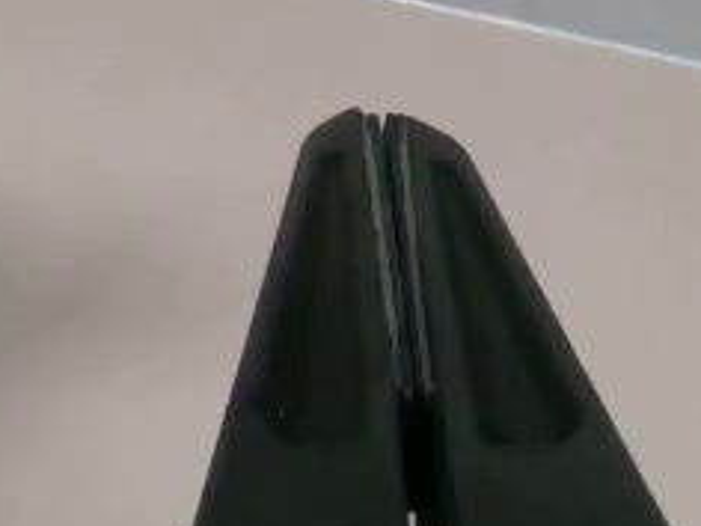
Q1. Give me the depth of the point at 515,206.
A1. About 582 millimetres.

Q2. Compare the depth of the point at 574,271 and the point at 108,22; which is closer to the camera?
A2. The point at 574,271.

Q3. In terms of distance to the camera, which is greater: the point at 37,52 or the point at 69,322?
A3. The point at 37,52.

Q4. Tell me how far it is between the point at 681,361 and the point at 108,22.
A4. About 478 millimetres.

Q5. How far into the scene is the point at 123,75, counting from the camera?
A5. About 684 millimetres.

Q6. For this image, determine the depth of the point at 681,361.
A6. About 507 millimetres.

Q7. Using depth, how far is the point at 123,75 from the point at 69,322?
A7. About 238 millimetres.

